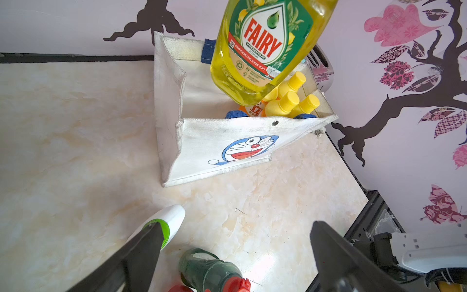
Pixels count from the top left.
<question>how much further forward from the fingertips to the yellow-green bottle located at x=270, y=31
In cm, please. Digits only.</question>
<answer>12.1</answer>
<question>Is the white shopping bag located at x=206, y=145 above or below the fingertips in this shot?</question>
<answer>Above.</answer>
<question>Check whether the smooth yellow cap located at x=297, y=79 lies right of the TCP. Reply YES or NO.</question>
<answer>YES.</answer>
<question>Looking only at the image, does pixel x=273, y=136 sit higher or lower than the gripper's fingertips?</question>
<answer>Higher.</answer>
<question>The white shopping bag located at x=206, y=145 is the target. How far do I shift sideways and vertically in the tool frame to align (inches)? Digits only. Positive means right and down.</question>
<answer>[-1.7, +1.3]</answer>
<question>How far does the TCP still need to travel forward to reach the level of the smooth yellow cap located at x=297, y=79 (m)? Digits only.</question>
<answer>0.286</answer>
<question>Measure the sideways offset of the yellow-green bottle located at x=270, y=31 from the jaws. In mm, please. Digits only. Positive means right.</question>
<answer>+34</answer>
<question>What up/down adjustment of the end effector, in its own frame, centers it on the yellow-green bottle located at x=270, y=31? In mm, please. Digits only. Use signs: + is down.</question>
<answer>-104</answer>
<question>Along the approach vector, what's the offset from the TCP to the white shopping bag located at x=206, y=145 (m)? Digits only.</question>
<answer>0.160</answer>
